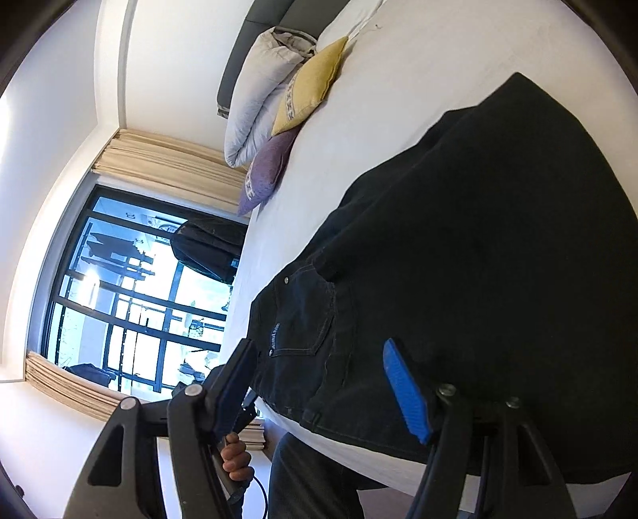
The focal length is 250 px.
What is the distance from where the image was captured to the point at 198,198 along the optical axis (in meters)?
2.293

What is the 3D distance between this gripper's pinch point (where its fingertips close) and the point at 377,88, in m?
0.486

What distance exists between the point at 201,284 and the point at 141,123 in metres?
2.350

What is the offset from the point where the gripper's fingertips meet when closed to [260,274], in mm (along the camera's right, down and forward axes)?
(-178, -35, 613)

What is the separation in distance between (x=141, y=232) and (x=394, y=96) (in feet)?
10.396

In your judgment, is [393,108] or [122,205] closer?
[393,108]

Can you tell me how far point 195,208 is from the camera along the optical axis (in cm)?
237.1

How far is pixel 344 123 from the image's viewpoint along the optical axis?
1.541 feet

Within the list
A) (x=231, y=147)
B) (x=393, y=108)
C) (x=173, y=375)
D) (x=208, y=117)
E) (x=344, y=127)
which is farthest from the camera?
(x=173, y=375)

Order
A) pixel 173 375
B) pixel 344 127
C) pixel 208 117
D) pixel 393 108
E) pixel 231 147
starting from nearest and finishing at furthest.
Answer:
pixel 393 108 < pixel 344 127 < pixel 231 147 < pixel 208 117 < pixel 173 375

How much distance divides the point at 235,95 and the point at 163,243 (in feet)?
7.022

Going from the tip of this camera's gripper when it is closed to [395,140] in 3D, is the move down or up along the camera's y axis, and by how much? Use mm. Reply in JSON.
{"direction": "up", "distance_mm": 213}

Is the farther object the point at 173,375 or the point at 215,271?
the point at 173,375

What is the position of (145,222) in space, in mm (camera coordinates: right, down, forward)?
(-2159, -648, 2450)

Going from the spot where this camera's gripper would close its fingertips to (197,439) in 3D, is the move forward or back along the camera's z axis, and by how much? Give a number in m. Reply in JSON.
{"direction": "back", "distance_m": 0.079}

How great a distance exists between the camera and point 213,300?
9.586 feet

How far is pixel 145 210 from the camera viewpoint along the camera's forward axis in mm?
2308

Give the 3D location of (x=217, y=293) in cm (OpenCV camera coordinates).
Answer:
(-128.9, 25.6, 295.8)

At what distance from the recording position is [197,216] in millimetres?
2460

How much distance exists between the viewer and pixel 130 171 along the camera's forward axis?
6.402 ft

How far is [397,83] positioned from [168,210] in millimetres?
2801

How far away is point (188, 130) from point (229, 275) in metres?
1.900

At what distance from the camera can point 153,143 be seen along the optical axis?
7.031 ft

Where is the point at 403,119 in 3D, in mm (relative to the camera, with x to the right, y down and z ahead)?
(118, -212, 269)

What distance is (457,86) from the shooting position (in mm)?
179

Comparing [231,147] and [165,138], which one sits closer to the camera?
[231,147]

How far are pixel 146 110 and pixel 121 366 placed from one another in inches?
131.11
